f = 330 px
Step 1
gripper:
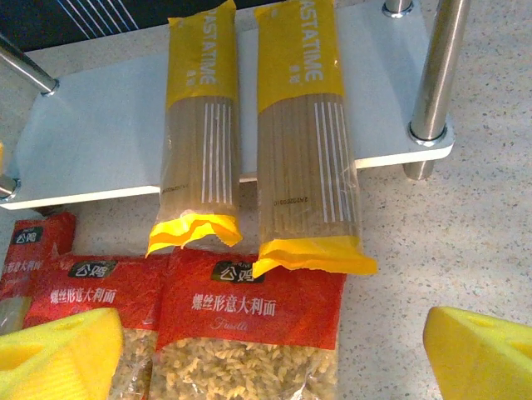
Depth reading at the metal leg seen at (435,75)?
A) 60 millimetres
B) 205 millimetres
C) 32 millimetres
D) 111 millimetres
B)
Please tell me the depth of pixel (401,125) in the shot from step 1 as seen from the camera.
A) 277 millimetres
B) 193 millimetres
A)
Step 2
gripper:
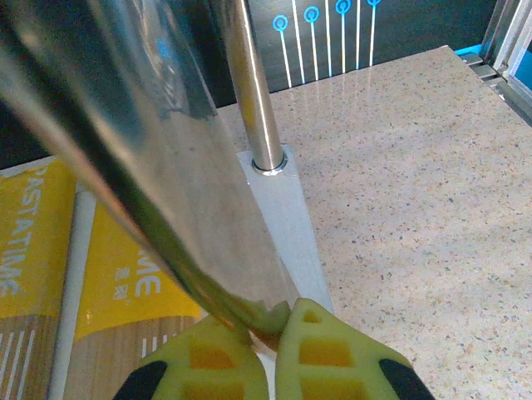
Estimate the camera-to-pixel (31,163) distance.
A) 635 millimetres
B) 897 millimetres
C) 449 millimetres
C)
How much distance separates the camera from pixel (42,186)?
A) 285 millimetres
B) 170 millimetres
A)
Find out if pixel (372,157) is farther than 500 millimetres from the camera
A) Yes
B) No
B)
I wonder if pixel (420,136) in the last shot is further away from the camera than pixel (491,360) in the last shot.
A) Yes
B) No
A)
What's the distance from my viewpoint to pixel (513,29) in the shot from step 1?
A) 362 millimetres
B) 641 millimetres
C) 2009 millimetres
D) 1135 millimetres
A)
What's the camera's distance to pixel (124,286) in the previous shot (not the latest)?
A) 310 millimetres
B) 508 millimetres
A)
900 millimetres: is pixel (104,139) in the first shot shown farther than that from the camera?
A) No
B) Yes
A)
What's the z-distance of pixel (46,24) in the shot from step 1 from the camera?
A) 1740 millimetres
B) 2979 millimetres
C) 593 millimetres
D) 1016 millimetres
C)
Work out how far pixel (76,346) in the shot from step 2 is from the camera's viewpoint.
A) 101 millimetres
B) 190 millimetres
B)
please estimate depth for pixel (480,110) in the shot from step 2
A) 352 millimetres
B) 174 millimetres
A)
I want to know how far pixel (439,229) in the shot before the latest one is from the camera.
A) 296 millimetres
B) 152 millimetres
A)
